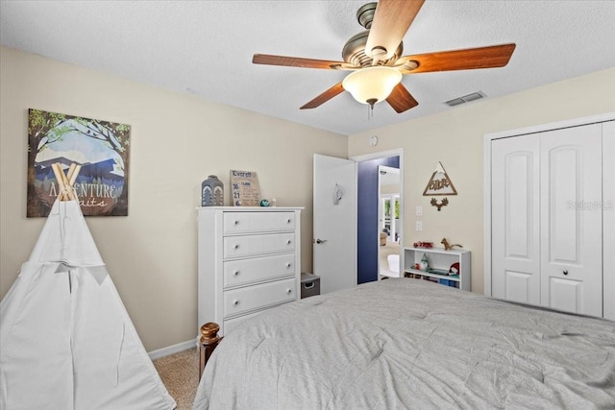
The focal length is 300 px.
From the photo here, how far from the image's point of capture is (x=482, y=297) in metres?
1.91

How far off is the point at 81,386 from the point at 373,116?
347 centimetres

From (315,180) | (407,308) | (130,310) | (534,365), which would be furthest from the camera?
(315,180)

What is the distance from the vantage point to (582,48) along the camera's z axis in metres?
2.05

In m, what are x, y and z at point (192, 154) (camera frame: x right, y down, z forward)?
(-1.10, -0.49, 2.92)

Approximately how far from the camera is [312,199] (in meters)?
3.90

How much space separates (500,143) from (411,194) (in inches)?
41.0

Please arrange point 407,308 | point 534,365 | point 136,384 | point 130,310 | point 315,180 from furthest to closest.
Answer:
point 315,180 → point 130,310 → point 136,384 → point 407,308 → point 534,365

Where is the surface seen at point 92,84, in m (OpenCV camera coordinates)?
(-1.69, -0.95, 2.39)

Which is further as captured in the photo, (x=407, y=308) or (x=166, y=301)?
(x=166, y=301)

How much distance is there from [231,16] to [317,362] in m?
1.82

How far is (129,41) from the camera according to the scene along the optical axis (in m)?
1.99

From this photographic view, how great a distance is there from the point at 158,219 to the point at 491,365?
2.61m

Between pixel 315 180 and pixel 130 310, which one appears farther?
pixel 315 180

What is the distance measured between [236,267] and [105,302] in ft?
3.22

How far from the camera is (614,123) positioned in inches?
92.1

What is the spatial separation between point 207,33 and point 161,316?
7.68ft

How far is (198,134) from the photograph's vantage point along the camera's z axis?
9.71 ft

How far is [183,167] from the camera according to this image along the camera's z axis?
9.39ft

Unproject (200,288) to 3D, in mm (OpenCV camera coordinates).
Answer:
(-1012, 789, 2873)

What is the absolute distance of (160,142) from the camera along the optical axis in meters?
2.74

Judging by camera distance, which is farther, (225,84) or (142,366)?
(225,84)

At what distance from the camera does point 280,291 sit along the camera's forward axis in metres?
2.98
